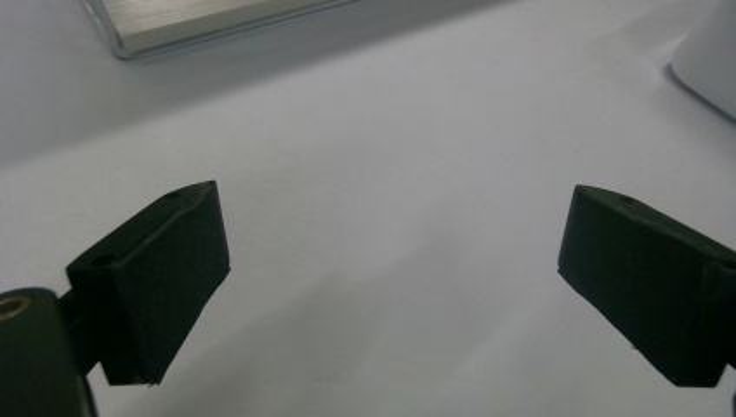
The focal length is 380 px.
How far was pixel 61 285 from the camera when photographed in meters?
0.128

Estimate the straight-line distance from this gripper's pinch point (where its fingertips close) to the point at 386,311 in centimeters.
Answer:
4.7

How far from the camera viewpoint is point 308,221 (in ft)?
0.514

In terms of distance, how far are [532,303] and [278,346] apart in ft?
0.324

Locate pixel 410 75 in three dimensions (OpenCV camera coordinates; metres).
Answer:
(0.024, -0.077, 0.217)

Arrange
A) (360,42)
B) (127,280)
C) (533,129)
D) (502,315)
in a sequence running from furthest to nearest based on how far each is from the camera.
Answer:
(360,42) > (533,129) > (502,315) > (127,280)

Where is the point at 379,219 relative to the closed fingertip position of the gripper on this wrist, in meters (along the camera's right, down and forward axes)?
(-0.005, 0.003, 0.050)

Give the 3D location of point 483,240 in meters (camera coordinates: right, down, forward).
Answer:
(0.050, 0.014, 0.163)

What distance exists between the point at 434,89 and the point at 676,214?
0.138 meters

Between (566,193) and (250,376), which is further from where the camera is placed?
(566,193)

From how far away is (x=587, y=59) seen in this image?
25.1 cm

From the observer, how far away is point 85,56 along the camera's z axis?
0.190m

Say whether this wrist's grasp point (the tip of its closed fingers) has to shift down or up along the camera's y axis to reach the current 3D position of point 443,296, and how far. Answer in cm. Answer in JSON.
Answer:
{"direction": "down", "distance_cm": 3.2}

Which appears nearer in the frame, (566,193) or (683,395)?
(683,395)

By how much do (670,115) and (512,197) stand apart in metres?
0.138

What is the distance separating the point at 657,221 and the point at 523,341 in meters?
0.083

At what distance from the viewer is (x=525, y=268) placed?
0.518ft

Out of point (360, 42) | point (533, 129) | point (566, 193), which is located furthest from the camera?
point (360, 42)

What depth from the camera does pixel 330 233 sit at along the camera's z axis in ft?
0.509

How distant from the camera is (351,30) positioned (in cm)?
23.4

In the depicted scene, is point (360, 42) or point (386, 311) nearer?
point (386, 311)

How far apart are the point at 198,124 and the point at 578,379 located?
0.626ft

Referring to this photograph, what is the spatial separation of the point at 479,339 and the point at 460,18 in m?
0.217

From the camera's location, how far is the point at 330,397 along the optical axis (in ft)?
0.402

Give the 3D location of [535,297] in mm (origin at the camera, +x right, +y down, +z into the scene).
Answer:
(67, 36, 151)

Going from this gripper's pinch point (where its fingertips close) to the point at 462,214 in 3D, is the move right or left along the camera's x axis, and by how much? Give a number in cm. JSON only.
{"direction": "right", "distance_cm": 3.2}

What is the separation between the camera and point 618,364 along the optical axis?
0.461 feet
